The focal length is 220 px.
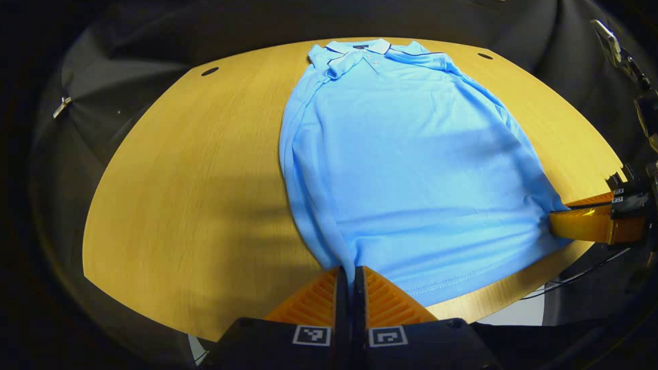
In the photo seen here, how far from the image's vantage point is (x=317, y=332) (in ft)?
0.213

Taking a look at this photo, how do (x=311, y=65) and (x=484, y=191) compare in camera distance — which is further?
(x=311, y=65)

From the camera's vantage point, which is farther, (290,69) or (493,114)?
(290,69)

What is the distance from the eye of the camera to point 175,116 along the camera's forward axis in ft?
1.051

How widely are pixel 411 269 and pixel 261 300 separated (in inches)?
4.40

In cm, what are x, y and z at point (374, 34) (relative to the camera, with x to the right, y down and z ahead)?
(12.4, -51.8, 49.6)

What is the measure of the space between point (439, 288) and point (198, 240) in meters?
0.204

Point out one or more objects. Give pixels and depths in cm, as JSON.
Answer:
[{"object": "shirt", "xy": [407, 170], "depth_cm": 19.0}, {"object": "table", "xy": [192, 183], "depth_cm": 20.9}, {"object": "collar", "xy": [361, 52], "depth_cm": 38.3}]

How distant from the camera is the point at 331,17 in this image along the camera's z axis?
1.429 feet

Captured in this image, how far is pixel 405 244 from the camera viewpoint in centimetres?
14.6

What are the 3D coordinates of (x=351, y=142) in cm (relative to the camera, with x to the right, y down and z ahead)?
(2.3, -5.1, 22.0)

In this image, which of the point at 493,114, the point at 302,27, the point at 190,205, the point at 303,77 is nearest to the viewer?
the point at 190,205

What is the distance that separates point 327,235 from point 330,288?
0.162ft

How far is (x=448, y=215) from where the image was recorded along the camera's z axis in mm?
155

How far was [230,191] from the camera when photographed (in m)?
0.198

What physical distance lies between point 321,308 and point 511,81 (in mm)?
586

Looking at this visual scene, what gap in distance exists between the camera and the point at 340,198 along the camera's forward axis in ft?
0.587

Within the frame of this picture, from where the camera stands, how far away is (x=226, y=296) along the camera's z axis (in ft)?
0.443
